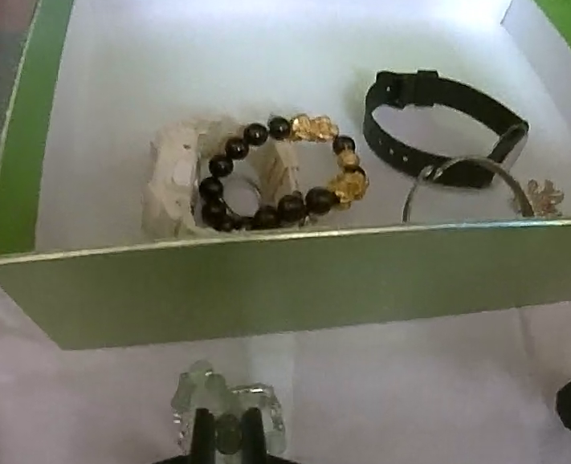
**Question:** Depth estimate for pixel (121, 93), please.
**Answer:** About 22.7 centimetres.

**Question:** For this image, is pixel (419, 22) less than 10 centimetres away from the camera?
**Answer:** No.

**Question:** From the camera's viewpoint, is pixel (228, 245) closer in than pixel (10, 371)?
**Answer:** Yes.

